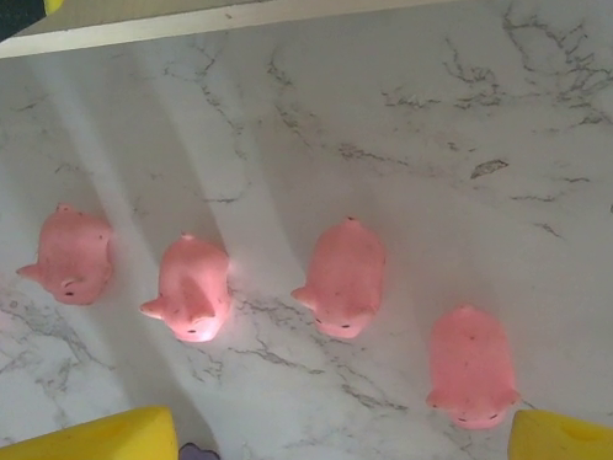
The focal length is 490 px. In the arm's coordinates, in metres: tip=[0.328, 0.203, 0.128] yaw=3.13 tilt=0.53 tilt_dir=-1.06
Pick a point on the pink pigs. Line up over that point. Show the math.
Pink pigs: at (347, 277)
Where the gripper would land: (419, 338)
Gap right in the picture ≈ -0.024 m
Gap up in the picture ≈ 0.027 m
Picture right, in the arm's axes = (cos(yaw), sin(yaw)) = (cos(3.13), sin(3.13)) = (-1.000, 0.012)
Picture up, in the arm's axes = (-sin(yaw), cos(yaw)) = (-0.012, -1.000)
Move = gap right * picture right + gap up * picture up = -0.024 * (-1.000, 0.012) + 0.027 * (-0.012, -1.000) = (0.024, -0.027) m
Target = tip + move = (0.328, 0.203) + (0.024, -0.027) = (0.352, 0.176) m
Length of the move = sqrt(0.024^2 + (-0.027)^2) = 0.036 m
Lined up before moving (within 0.02 m)? 0.036 >= 0.02, so no
